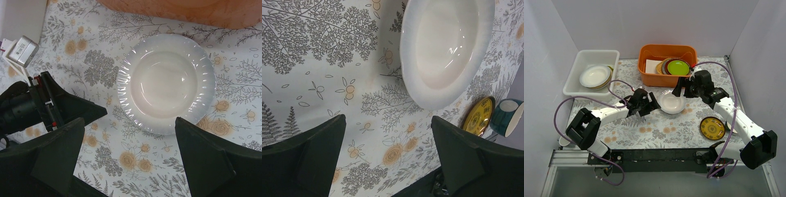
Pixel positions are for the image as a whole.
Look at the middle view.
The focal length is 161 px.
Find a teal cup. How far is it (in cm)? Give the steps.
Location: (507, 116)
Opposite edges: (497, 133), (515, 99)
Size in pixels = √((515 - 497)² + (133 - 99)²) = 38 px
Actual size ≈ 10.6 cm
Distance = focal length · actual size / size in pixels = 161 · 10.6 / 38 = 44.9 cm
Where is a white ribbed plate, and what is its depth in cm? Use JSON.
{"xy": [442, 45], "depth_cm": 22.7}
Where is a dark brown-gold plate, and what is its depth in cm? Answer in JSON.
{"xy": [477, 116], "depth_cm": 42.8}
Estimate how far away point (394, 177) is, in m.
0.296
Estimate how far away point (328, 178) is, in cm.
11.1
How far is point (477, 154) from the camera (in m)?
0.073
